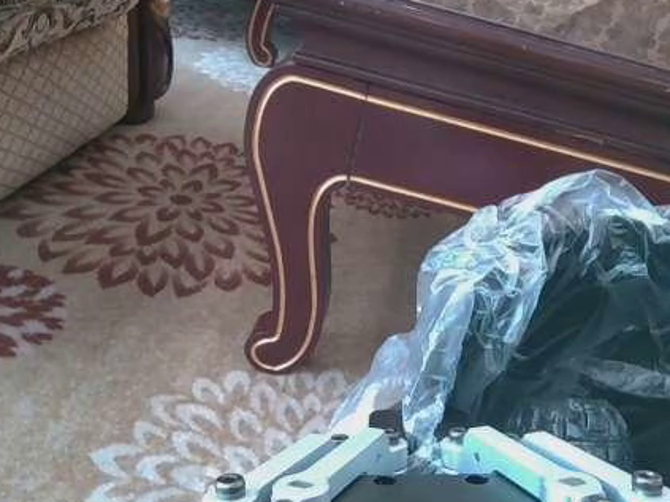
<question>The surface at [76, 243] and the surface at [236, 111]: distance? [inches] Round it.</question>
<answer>26 inches</answer>
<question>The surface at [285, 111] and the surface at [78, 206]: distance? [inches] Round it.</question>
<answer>23 inches</answer>
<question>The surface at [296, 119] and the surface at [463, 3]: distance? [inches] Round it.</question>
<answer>8 inches</answer>
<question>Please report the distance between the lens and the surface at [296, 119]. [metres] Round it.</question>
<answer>0.66 metres</answer>
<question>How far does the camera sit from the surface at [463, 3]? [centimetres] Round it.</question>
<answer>61 centimetres</answer>
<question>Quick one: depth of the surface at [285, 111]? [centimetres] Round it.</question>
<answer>66 centimetres</answer>
